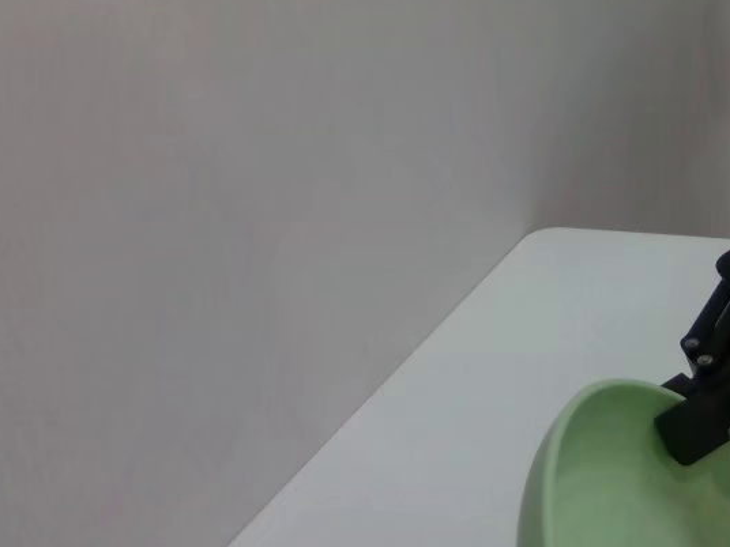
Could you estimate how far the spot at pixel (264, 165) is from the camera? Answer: 55.9 cm
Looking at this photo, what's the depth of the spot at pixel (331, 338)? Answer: 64.1 cm
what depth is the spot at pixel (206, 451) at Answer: 55.0 cm
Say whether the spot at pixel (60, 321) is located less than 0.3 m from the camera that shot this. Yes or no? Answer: no
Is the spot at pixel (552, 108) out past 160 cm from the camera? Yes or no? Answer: no
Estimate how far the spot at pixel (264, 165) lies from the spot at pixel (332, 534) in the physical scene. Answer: 25.7 cm
